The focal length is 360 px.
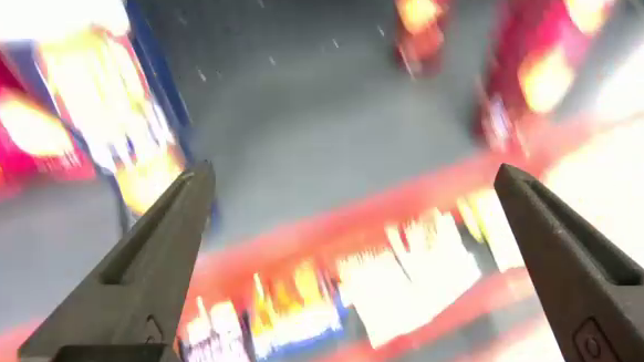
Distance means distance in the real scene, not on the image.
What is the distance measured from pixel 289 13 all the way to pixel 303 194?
0.959ft

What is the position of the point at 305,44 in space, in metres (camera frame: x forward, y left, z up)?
(0.518, 0.021, 0.194)

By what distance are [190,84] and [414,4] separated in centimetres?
29.2

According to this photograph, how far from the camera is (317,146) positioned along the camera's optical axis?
37.2 cm

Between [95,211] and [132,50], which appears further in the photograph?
[95,211]

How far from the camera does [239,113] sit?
42.2cm

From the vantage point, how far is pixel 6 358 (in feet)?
0.840

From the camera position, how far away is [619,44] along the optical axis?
0.453 meters

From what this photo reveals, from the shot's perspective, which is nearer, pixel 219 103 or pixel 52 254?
pixel 52 254

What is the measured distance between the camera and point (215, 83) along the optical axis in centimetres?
46.9

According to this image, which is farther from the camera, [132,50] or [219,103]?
[219,103]

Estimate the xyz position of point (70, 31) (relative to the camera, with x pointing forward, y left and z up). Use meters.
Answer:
(0.175, 0.120, 0.071)

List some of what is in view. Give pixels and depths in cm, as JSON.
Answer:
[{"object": "blue can", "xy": [111, 107], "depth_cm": 20.4}]

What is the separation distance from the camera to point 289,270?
31.5 centimetres

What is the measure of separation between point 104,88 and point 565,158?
1.387ft

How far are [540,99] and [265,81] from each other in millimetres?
310

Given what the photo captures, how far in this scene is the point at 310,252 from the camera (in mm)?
313

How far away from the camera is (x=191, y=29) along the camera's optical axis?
461 mm
